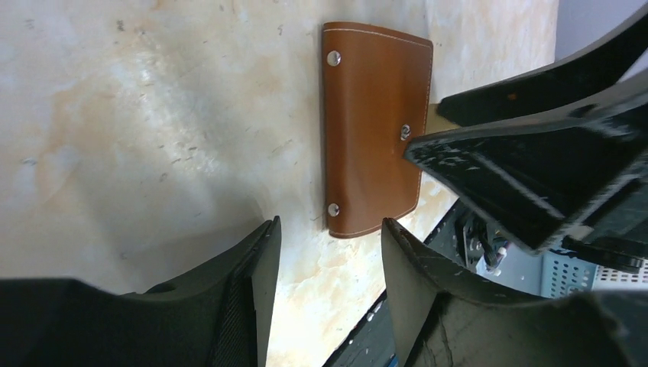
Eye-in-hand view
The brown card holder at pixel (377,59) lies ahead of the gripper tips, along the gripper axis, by 2.8in.
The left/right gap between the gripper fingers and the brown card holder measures 0.9in to the right.
